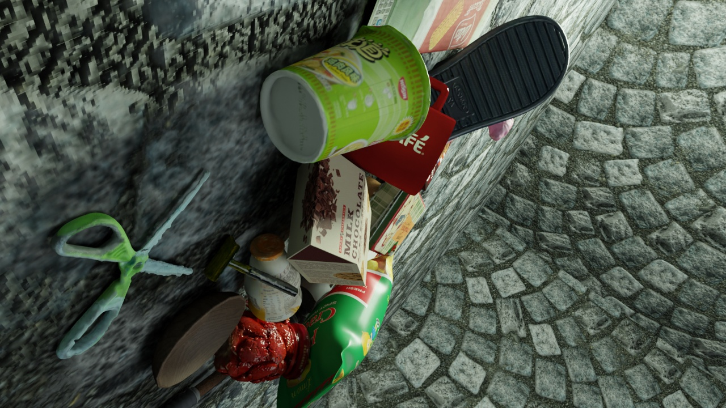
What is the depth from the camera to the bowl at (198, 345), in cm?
53.3
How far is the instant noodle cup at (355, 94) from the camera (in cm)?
40.9
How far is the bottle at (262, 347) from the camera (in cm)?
64.2
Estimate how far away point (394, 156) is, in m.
0.485
